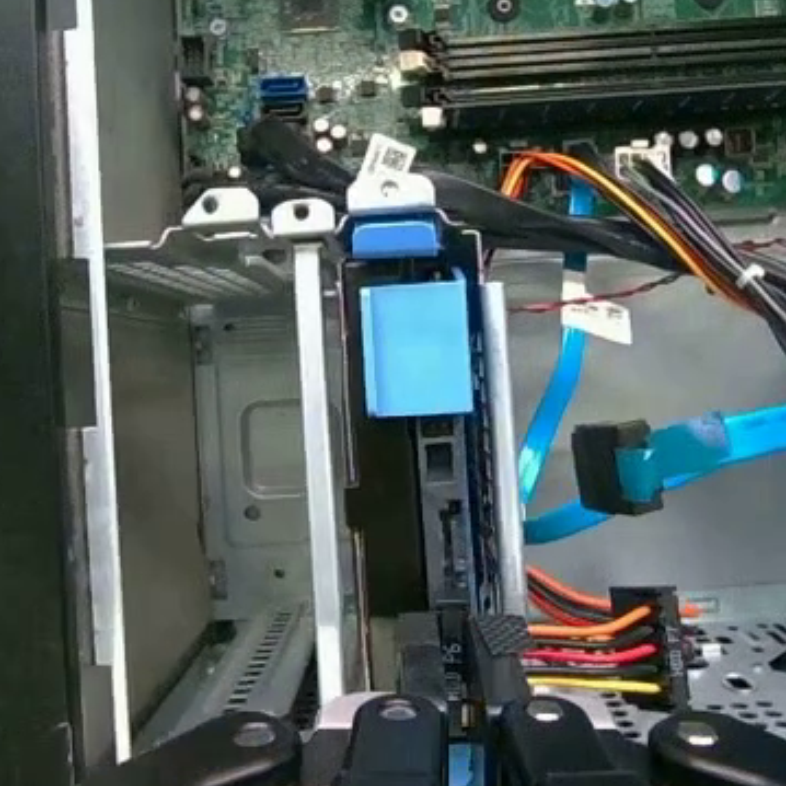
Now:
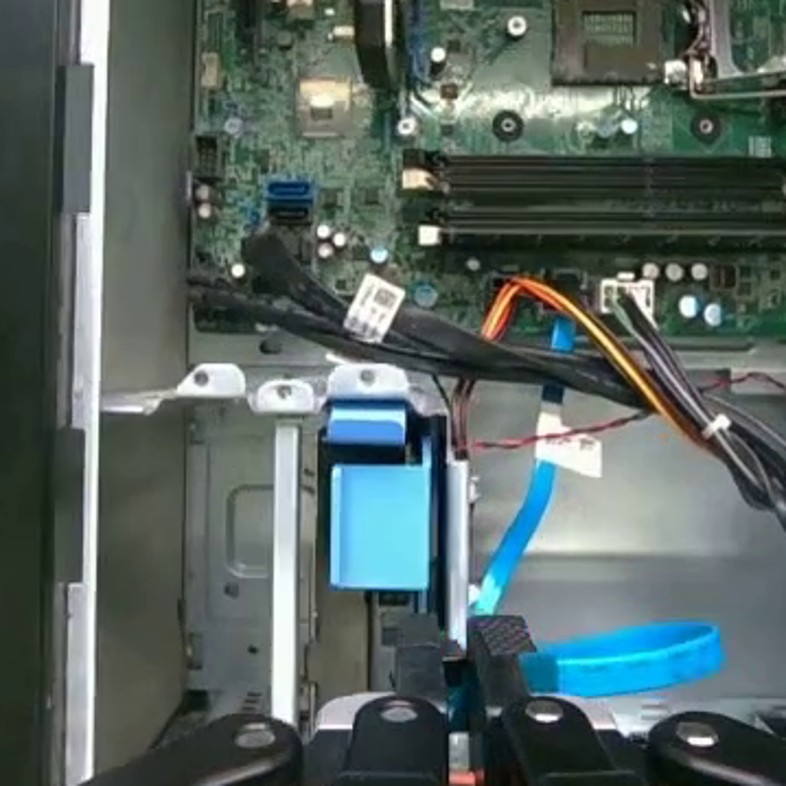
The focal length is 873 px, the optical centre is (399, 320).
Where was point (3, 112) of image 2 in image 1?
out of view
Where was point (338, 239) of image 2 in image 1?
[336, 132]
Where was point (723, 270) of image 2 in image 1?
[738, 135]
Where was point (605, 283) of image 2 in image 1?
[619, 152]
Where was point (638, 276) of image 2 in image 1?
[652, 144]
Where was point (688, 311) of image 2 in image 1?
[706, 180]
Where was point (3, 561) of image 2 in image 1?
[9, 403]
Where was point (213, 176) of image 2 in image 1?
[201, 78]
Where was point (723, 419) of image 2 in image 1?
[757, 268]
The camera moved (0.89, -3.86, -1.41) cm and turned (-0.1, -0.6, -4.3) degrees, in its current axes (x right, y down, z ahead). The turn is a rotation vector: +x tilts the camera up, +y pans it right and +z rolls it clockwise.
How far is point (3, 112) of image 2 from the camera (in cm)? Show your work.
In image 1: out of view, so can't triangulate
Estimated depth: about 17.5 cm
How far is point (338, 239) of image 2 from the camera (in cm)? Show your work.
In image 1: (336, 132)
Lens distortion: small
With the camera's turn undone = (336, 132) rotated by (0.1, 0.6, 4.3) degrees = (359, 127)
Shift in y = 127 - 239 = -112 px
Pixels from centre = 127 - 320 = -193 px
Depth = (focal length * move down - pixels from centre * move ahead) / shift = (873 * (-3.86) - (-193) * (-1.41)) / (-112) = (-3369.78 - 272.13) / (-112) = -3641.91 / (-112) = 32.5 cm
